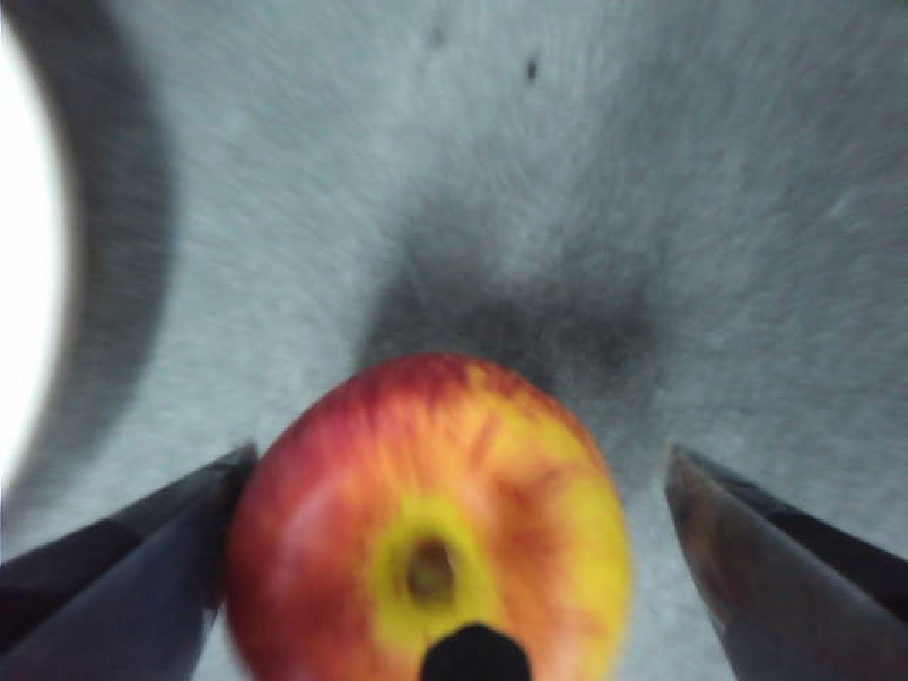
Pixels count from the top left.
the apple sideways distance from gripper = left by 4 mm
